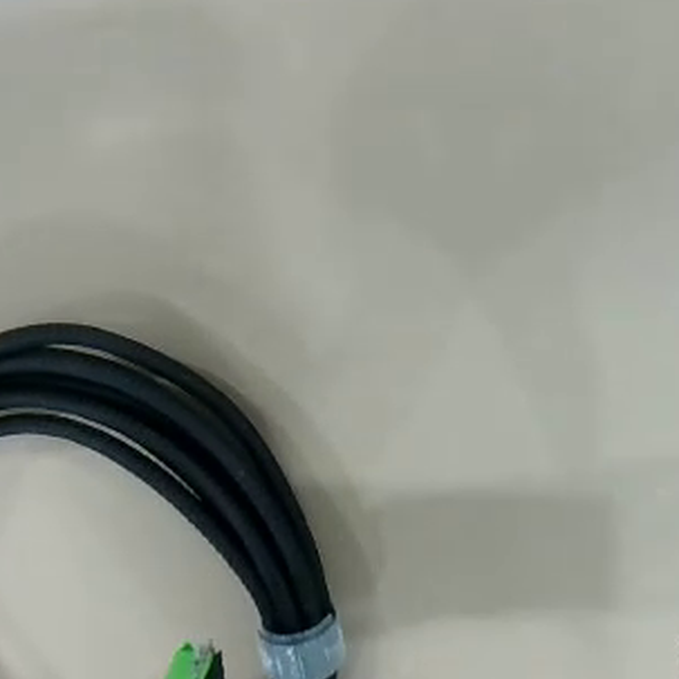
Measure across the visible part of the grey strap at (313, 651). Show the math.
Real span ≈ 1.8 cm
Opposite edges: (263, 663), (344, 645)
Span in the image = √((344 - 263)² + (663 - 645)²) = 83 px
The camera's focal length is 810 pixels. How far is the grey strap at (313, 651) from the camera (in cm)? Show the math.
Depth = focal length · real span / span in the image = 810 · 1.8 / 83 = 17.6 cm
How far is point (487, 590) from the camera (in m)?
0.174
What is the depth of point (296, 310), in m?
0.155
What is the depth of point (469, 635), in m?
0.177
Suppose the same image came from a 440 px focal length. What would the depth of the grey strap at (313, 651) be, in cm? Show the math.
Depth = focal length · real span / span in the image = 440 · 1.8 / 83 = 9.5 cm
